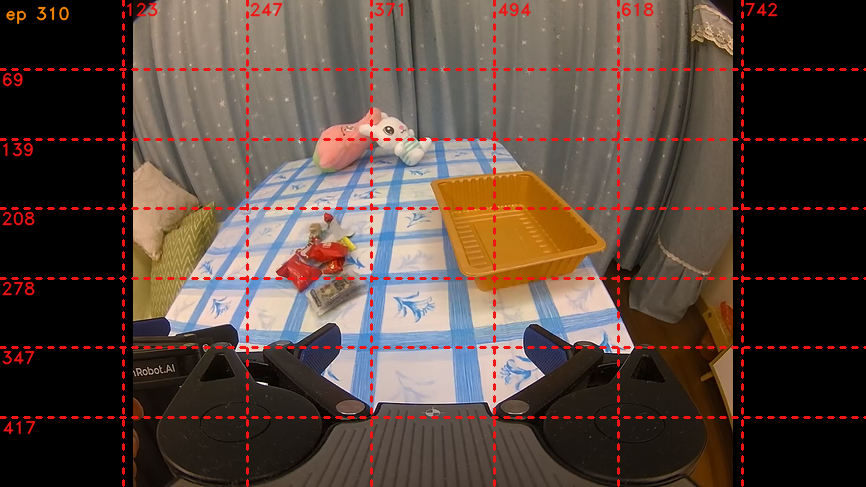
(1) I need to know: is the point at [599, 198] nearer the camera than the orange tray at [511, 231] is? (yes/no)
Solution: no
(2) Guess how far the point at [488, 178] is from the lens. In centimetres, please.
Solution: 52.5 centimeters
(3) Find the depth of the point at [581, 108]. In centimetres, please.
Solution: 88.9 centimeters
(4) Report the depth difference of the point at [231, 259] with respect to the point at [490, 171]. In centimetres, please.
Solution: -19.6 centimeters
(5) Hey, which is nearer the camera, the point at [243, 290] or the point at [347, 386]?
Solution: the point at [347, 386]
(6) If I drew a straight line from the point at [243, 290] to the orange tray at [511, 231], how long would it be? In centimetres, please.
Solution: 49.1 centimeters
